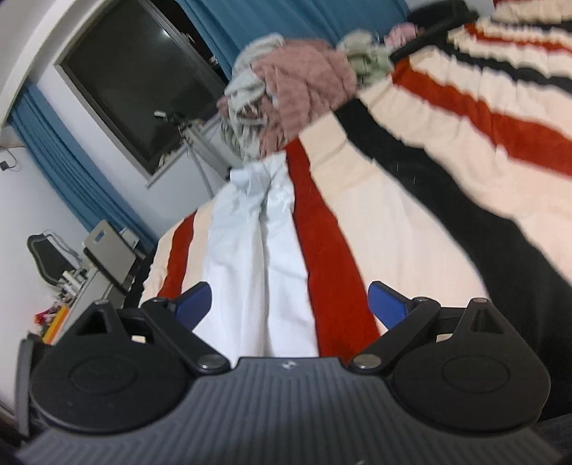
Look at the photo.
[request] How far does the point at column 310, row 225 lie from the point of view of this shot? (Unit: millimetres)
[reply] 418 millimetres
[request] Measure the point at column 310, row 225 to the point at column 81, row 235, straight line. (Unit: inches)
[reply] 91.1 inches
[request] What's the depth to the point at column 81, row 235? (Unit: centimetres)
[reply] 182.4 centimetres
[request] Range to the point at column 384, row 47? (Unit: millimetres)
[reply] 1067 millimetres
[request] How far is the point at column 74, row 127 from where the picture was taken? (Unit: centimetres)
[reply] 157.3 centimetres
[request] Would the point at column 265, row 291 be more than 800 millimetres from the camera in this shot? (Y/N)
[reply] N
